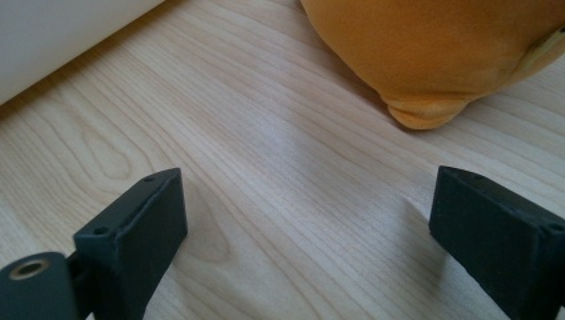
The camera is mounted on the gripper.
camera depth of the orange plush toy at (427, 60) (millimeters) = 87
